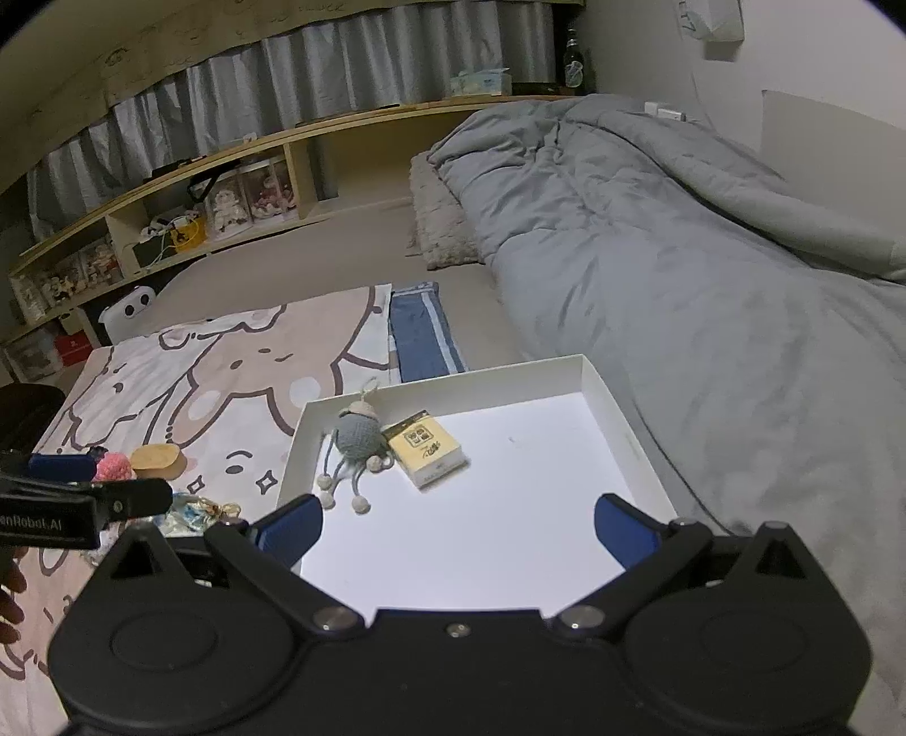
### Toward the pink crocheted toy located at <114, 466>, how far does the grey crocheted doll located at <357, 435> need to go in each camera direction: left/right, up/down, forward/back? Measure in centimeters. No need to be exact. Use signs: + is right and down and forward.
-29, 4, -5

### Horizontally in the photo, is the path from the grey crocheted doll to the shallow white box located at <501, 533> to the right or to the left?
right

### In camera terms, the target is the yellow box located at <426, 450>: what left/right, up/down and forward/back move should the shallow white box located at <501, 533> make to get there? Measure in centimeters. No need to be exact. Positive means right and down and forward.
-7, -7, 5

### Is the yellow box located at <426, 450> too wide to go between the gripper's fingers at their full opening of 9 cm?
no

